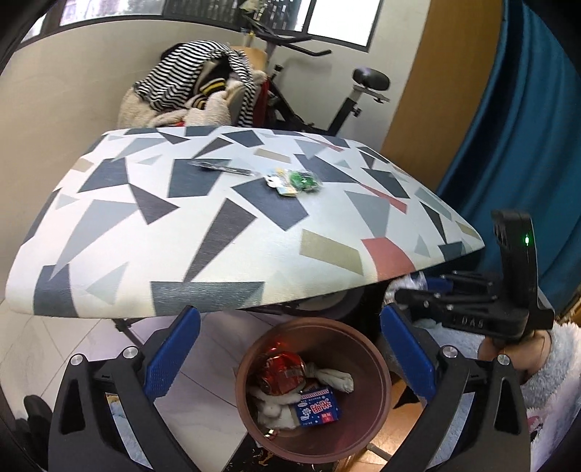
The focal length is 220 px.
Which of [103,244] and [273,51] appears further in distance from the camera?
[273,51]

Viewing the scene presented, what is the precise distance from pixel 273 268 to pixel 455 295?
0.624ft

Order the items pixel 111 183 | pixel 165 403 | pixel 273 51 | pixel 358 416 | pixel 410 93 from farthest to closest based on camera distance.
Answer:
pixel 273 51, pixel 410 93, pixel 165 403, pixel 358 416, pixel 111 183

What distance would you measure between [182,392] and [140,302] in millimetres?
494

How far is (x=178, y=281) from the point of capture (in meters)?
0.204

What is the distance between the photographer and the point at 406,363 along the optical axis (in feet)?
0.256

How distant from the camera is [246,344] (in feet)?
2.083

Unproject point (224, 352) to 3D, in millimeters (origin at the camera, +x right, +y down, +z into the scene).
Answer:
(-194, 336, 599)

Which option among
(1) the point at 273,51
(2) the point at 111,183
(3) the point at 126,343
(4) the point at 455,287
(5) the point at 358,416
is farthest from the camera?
(1) the point at 273,51

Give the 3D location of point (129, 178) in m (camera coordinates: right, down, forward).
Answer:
(-0.280, -0.110, 0.309)

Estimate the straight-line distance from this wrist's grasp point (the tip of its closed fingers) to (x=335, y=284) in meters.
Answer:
0.139

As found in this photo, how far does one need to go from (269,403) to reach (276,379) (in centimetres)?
5.8

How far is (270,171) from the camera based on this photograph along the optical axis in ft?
1.365

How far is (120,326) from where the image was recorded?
1.093 ft

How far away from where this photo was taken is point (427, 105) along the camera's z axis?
0.596 meters

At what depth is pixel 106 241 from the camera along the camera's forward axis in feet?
0.686

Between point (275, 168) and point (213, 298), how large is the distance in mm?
304

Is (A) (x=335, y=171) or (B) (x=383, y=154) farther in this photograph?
(B) (x=383, y=154)

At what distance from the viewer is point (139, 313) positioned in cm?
17.4

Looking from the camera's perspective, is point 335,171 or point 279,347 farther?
point 335,171

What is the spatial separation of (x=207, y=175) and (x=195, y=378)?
547mm

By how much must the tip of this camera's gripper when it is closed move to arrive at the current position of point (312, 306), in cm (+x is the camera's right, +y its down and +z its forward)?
(6.2, 13.6, 43.3)

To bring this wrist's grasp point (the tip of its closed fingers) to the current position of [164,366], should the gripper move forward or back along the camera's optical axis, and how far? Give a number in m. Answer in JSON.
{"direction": "back", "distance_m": 0.062}

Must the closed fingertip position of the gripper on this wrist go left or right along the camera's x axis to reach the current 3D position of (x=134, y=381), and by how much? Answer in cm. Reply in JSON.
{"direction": "left", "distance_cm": 5.0}

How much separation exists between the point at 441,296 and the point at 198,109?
907mm

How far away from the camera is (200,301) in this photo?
0.200 metres

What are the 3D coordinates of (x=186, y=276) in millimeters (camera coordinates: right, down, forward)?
(-105, 36, 210)
